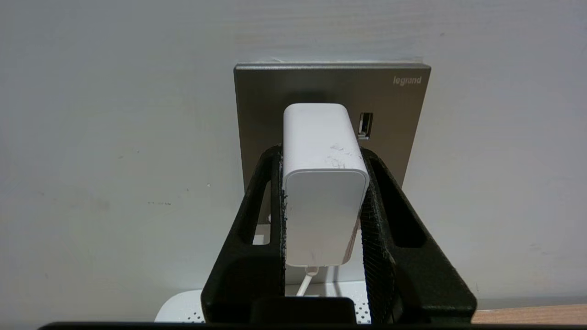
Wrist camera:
In the real world, how wide is the adapter seen at (323, 183) in cm? 3.2 cm
What would a ruler say the adapter seen at (323, 183) is, lengthwise in cm? 7.6 cm
What distance is there between the adapter seen at (323, 183) and the wall socket seen at (256, 91) in cm? 5.6 cm
